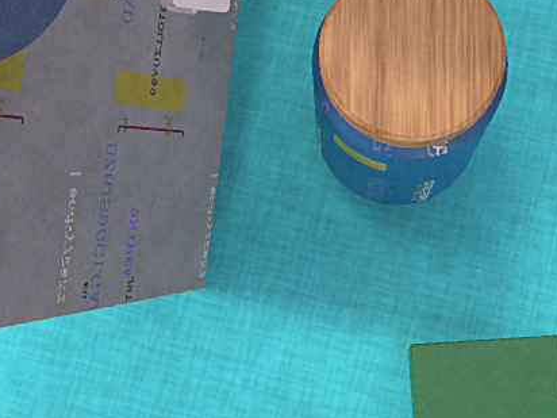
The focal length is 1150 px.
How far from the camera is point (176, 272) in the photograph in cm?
54.2

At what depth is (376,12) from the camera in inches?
18.76

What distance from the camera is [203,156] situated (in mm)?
550

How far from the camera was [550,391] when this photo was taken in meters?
0.558

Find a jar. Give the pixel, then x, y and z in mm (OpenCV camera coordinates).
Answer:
[406,80], at (53, -53, 471)

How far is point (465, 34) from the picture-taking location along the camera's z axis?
0.473 metres

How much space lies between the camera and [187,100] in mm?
527

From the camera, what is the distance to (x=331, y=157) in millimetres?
563
